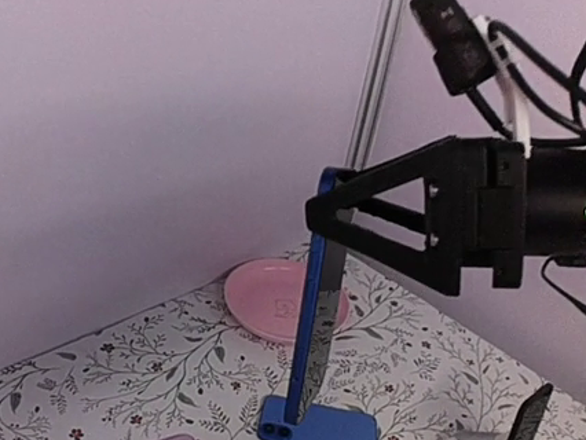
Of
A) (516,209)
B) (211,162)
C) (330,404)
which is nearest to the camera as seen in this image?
(516,209)

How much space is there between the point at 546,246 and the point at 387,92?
26.31 inches

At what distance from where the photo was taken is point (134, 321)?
63.8 centimetres

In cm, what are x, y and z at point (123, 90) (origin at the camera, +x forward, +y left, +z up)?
(48.3, 18.6, 14.5)

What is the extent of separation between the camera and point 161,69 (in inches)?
20.04

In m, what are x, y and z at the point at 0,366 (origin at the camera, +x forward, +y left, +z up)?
(0.500, 0.374, -0.186)

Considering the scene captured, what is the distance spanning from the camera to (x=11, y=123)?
0.40 meters

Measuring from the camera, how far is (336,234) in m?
0.22

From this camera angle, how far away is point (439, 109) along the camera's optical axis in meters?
0.76

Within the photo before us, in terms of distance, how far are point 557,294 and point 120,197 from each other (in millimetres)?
674

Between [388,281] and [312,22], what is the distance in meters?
0.47

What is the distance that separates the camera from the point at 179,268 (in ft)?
2.24

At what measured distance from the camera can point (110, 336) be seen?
1.981 ft

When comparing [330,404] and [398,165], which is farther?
[330,404]

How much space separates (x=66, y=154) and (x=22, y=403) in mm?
303

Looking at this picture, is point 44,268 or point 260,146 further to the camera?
point 260,146

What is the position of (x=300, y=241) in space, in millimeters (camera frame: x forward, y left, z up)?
(899, -14, -41)

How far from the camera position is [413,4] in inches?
8.46

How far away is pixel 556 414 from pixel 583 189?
0.59 meters

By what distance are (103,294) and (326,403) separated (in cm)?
33.0

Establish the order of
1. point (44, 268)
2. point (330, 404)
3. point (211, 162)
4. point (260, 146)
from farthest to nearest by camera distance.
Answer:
point (260, 146), point (211, 162), point (330, 404), point (44, 268)

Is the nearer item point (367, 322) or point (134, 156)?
point (134, 156)

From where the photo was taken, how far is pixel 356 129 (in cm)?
85.9
